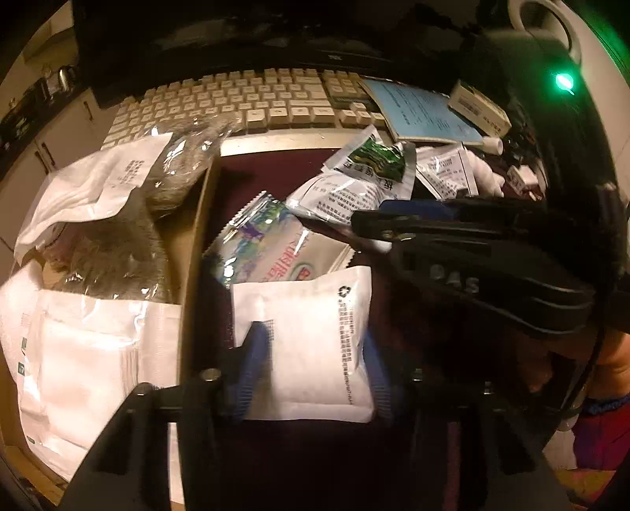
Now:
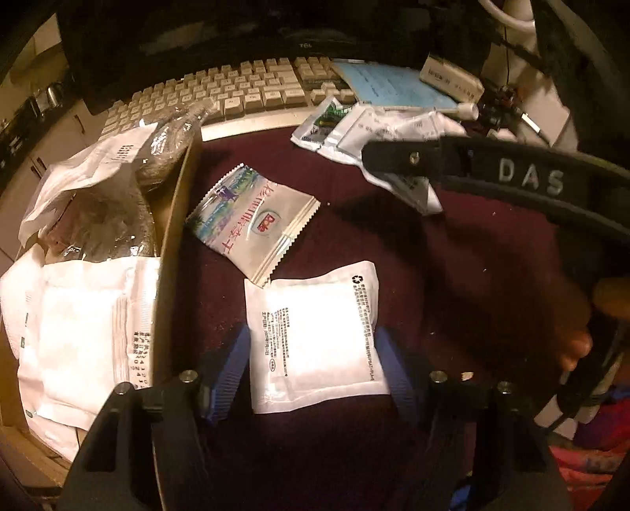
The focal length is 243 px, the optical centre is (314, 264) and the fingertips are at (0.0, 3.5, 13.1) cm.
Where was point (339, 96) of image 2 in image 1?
[370, 120]
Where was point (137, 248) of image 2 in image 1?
[149, 290]
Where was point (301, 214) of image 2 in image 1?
[335, 265]
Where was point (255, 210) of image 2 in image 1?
[289, 263]
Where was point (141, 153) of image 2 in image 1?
[153, 172]
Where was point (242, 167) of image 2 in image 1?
[265, 196]
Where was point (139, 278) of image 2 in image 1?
[152, 328]
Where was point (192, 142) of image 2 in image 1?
[212, 164]
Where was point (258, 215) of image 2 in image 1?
[293, 269]
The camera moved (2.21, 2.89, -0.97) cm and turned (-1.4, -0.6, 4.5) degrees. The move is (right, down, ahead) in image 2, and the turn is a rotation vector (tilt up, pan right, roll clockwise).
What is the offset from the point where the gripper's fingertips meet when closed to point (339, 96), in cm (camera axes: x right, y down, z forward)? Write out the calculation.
Match in image 1: (370, 120)
Lens distortion: too large to triangulate
Depth ≈ 24.3 cm
Right of the camera ≈ 3.0 cm
Down from the camera ≈ -20.6 cm
From the fingertips = (right, down, depth) − fingertips = (3.0, -20.6, 24.3) − (0.0, 3.5, 13.1) = (3.0, -24.1, 11.2) cm
Between the fingers? no
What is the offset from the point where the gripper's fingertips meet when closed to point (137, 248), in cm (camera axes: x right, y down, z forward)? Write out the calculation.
Match in image 1: (149, 290)
Lens distortion: too large to triangulate
Depth ≈ 12.0 cm
Right of the camera ≈ -10.9 cm
Down from the camera ≈ -1.0 cm
From the fingertips = (right, down, depth) − fingertips = (-10.9, -1.0, 12.0) − (0.0, 3.5, 13.1) = (-10.9, -4.5, -1.1) cm
Between the fingers? no
